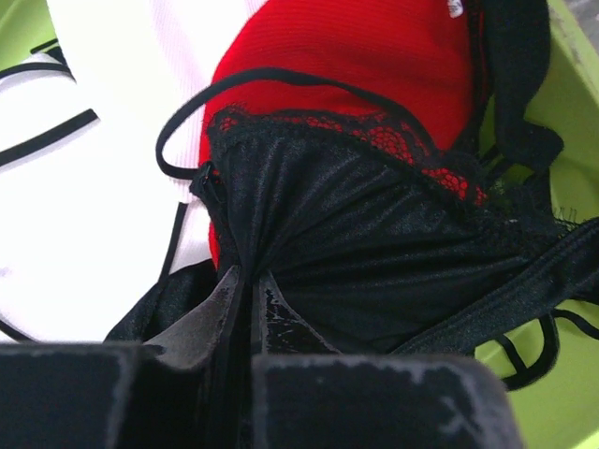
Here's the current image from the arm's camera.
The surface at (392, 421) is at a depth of 3.1 cm.
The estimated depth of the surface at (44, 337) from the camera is 16.6 cm.
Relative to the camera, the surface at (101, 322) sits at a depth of 17.4 cm.
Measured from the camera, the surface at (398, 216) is 15.2 cm away.
